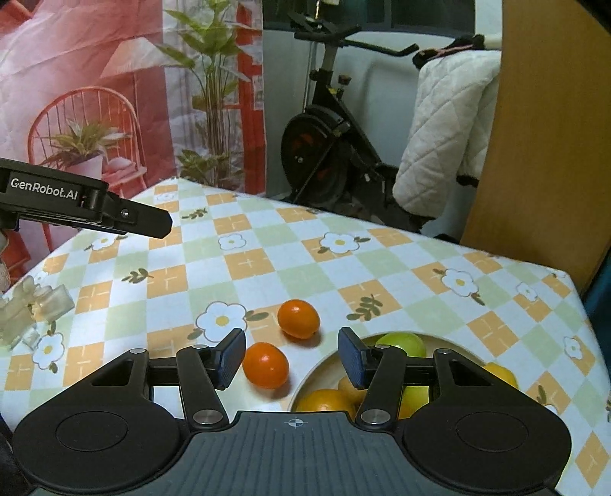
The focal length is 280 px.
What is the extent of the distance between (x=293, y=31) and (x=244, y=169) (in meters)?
0.898

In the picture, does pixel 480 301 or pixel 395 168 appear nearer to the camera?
pixel 480 301

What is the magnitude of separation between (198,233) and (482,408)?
1.419 feet

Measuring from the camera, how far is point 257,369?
22.0cm

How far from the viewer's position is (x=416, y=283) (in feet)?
1.112

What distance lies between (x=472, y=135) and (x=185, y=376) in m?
0.770

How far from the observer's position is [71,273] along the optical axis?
34.8 cm

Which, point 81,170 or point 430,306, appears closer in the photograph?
point 430,306

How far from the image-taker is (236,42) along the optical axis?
2.603ft

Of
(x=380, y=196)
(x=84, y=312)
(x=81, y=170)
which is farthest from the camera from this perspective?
(x=380, y=196)

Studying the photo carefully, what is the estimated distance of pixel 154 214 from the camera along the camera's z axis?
16.5 cm

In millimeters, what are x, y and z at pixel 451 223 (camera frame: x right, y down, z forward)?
(623, -174, 1012)

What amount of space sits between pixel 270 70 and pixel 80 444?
1619 millimetres

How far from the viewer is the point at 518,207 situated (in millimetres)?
418

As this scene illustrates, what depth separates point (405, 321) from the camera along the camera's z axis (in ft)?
0.955

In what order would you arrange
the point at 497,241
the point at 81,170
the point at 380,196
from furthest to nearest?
the point at 380,196 → the point at 81,170 → the point at 497,241

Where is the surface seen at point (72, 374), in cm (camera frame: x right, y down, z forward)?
(-23.7, 11.5, 22.0)

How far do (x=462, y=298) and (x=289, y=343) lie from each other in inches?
8.77

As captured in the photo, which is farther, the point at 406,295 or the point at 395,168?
the point at 395,168

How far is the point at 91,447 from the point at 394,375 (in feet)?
0.268

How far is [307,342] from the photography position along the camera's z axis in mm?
273

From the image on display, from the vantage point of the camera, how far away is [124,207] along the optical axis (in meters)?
0.140

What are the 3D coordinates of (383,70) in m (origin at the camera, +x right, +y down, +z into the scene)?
(0.414, -0.922, 1.056)
